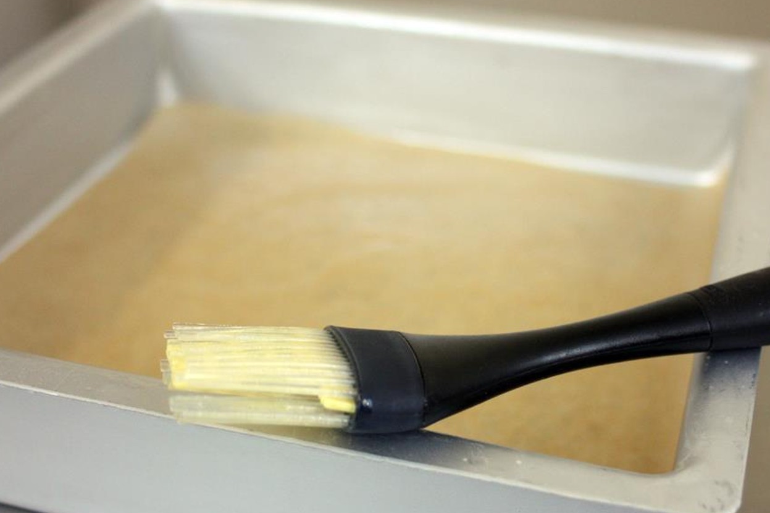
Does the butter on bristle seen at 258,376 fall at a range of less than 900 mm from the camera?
yes
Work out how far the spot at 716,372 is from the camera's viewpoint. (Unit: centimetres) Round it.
around 43 cm
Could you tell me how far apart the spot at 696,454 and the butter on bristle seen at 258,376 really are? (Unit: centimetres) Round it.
around 11 cm
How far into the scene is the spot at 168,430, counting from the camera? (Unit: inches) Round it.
around 16 in
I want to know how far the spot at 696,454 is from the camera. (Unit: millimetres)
around 396 mm
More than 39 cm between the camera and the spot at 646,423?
yes
